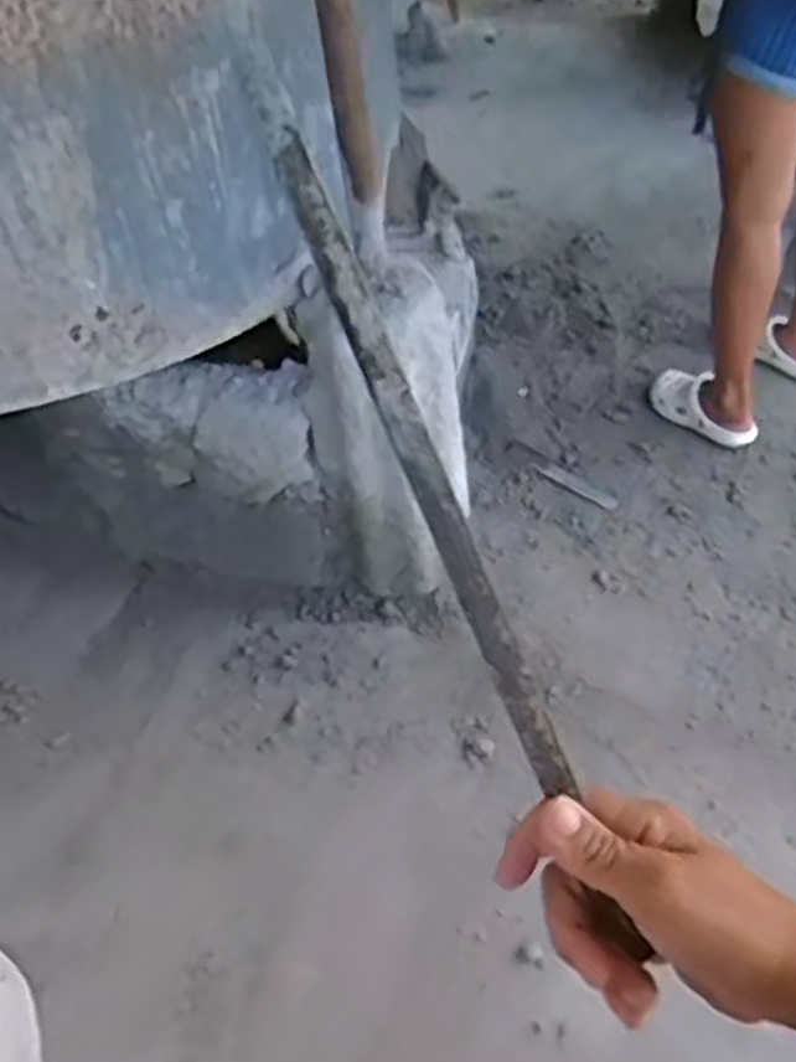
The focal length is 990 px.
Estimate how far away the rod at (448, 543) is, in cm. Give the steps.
Edge pixels: (287, 144), (634, 957)
Actual size ≈ 33.3 cm
Size in the image = √((634 − 287)² + (957 − 144)²) = 884 px
Depth = focal length × actual size / size in the image = 990 × 33.3 / 884 = 37.3 cm
